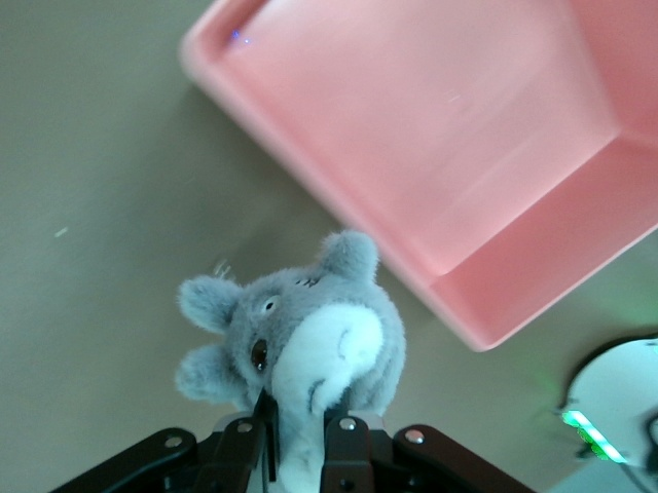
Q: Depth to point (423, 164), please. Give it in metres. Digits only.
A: 0.356
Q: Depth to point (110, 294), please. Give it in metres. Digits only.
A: 0.361
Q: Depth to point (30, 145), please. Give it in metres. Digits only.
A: 0.290
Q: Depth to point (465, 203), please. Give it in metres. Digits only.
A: 0.383
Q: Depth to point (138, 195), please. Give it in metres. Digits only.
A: 0.322
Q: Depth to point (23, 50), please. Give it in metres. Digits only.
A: 0.262
